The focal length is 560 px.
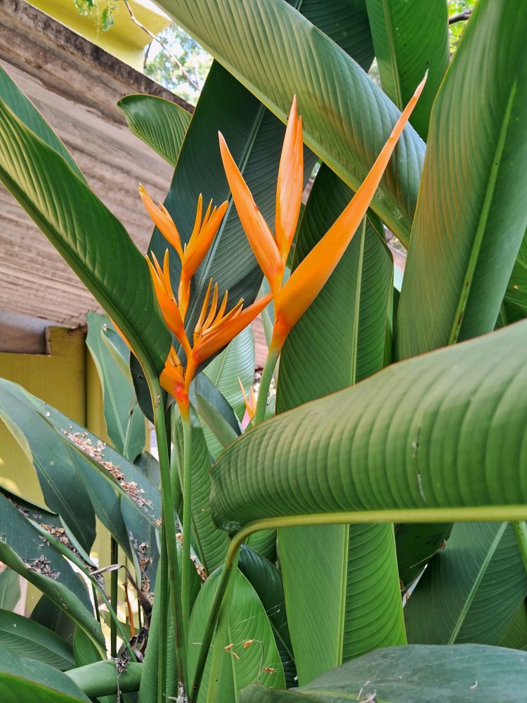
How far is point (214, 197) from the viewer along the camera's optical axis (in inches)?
18.3

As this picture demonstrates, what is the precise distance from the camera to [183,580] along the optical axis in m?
0.35

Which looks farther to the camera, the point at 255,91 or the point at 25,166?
the point at 255,91

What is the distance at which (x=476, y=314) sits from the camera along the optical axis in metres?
0.36

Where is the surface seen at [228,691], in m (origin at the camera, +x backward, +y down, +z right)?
(-0.43, 0.26, -0.03)

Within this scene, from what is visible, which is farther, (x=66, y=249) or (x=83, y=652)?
(x=83, y=652)

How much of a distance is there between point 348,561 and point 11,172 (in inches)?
13.1

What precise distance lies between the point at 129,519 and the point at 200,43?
0.45 metres

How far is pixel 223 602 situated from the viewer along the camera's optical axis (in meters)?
0.33

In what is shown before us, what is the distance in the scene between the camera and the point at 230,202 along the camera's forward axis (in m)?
0.47

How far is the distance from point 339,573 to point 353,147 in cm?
30

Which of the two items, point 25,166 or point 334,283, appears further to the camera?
point 334,283

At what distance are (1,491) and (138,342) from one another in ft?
1.02

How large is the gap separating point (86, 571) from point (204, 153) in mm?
379

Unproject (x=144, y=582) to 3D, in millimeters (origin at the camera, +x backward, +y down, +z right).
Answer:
(-530, 219, -113)

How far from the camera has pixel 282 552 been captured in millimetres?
391

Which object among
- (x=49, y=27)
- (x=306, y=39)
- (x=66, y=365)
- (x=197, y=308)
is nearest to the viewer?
(x=306, y=39)

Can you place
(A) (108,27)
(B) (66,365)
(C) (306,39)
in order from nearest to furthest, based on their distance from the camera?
1. (C) (306,39)
2. (A) (108,27)
3. (B) (66,365)

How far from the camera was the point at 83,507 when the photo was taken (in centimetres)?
61

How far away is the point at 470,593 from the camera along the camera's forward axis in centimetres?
49

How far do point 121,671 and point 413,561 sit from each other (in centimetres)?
25

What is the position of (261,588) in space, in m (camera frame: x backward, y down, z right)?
(-0.50, 0.21, 0.00)

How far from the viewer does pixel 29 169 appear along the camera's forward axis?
30cm
